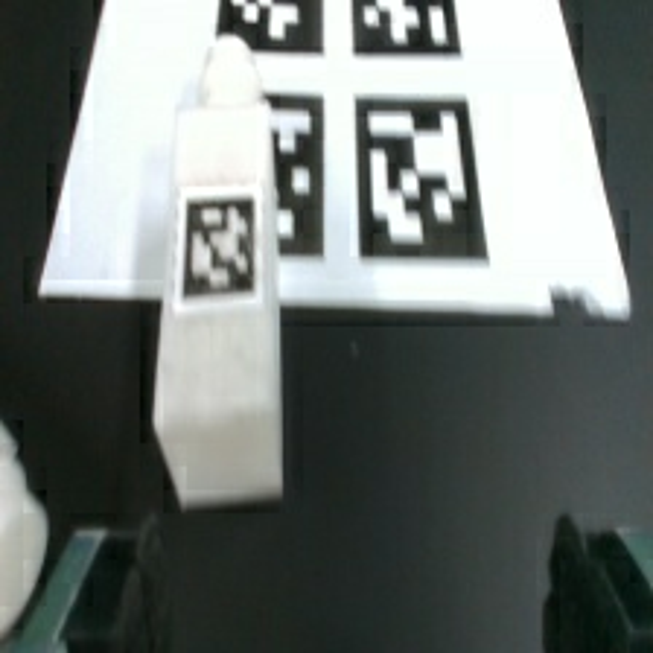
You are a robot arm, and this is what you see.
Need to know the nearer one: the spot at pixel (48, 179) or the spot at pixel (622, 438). The spot at pixel (622, 438)
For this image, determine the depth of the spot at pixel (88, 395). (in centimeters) 15.5 cm
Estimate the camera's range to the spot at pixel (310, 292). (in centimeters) 16.6 cm
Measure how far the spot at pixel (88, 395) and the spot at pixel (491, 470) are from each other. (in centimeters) 13.3 cm
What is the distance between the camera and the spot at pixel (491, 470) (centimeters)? 14.6 cm
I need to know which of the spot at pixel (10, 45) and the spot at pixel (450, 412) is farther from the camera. The spot at pixel (10, 45)
